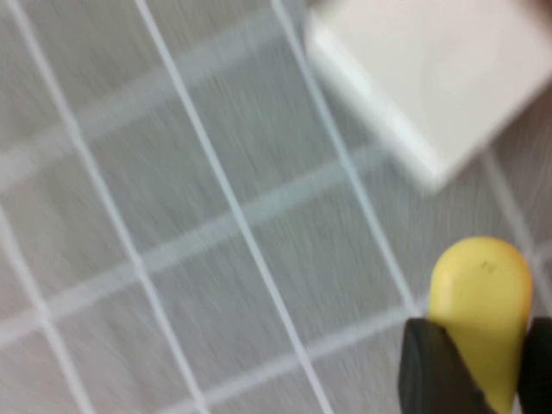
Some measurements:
Could you estimate how far the spot at column 423, row 308 is from the camera?
Answer:
Approx. 175 millimeters.
Taking depth into account, what's the distance between the spot at column 435, row 85 and the spot at column 423, row 308?
Answer:
Approx. 74 millimeters.
Which object, the spot at column 453, row 56 or the spot at column 533, row 159, has more distance to the camera?
Answer:
The spot at column 533, row 159.
So how far away from us is the spot at column 435, row 85 in this picture?
Answer:
Approx. 140 millimeters.
Tell me the distance from the viewpoint to the spot at column 541, row 81.
Answer:
Approx. 141 millimeters.
